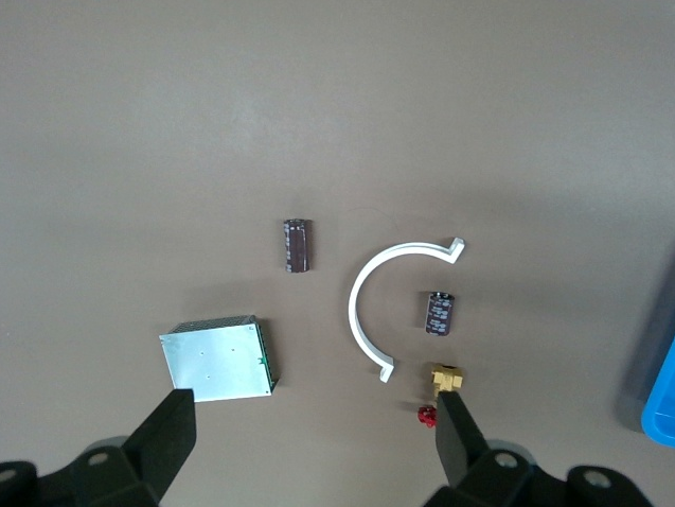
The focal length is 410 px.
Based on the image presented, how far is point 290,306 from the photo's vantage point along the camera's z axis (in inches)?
20.93

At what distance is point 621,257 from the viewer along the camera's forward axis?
0.470 m

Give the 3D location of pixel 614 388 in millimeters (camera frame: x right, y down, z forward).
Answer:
(345, 169, 502)

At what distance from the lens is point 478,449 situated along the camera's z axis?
0.114 m

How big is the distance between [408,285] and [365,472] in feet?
0.916

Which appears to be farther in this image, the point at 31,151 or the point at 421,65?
the point at 31,151

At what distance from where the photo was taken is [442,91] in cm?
45.6

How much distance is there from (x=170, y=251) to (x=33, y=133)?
22.7 cm

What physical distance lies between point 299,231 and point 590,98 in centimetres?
35.3

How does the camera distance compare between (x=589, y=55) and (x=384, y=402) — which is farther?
(x=384, y=402)

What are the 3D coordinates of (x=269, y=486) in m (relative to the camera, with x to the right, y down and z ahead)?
(-0.099, 0.341, 0.595)

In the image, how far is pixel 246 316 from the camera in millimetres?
539

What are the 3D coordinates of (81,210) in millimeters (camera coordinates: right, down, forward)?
(-337, -56, 539)

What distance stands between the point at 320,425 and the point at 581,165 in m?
0.461

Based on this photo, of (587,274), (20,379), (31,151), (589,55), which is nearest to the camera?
(589,55)

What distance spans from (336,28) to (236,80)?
0.420 feet

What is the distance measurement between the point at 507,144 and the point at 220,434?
0.539m

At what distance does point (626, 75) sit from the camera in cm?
43.1

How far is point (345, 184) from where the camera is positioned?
1.612 ft

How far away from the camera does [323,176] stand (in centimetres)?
49.3

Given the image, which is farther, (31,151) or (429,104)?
(31,151)

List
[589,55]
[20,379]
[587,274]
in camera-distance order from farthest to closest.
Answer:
[20,379] > [587,274] > [589,55]

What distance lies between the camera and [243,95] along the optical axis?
484 mm
